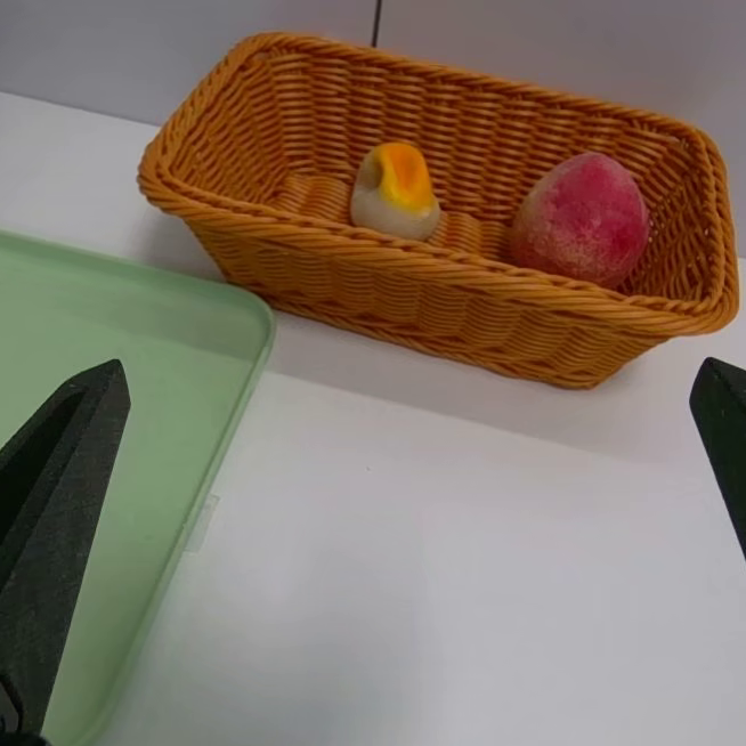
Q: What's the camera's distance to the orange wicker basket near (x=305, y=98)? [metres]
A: 0.479 m
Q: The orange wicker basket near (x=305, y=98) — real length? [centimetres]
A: 29.2 cm
